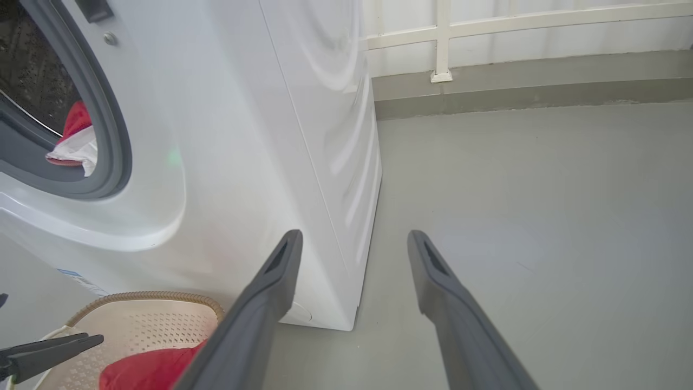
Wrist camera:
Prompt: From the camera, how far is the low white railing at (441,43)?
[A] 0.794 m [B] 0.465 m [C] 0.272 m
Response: A

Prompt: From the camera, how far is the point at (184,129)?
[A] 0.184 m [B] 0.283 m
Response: A

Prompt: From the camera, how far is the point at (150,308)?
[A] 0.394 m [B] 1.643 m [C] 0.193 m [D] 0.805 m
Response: A

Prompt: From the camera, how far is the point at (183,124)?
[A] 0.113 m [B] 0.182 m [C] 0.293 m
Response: B

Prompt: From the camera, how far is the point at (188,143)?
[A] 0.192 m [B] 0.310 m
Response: A

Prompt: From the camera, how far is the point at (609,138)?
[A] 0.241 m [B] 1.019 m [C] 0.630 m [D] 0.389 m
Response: C

